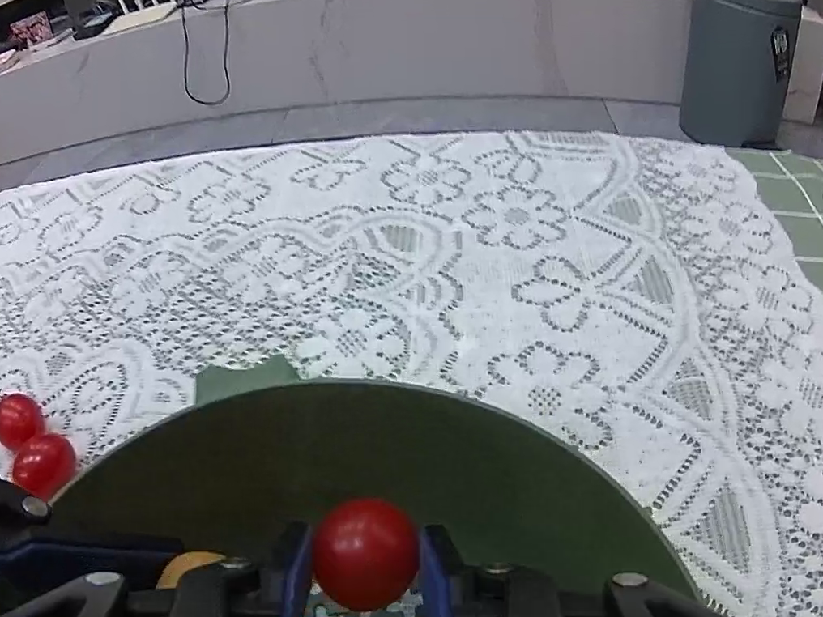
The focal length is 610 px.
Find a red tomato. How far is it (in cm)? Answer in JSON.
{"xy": [365, 542], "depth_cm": 13.5}
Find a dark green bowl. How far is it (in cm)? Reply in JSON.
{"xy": [221, 473], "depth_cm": 18.7}
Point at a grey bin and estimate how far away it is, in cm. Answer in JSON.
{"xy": [743, 19], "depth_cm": 86.1}
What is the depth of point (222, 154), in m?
0.458
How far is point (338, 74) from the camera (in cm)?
135.9
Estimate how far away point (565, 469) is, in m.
0.152
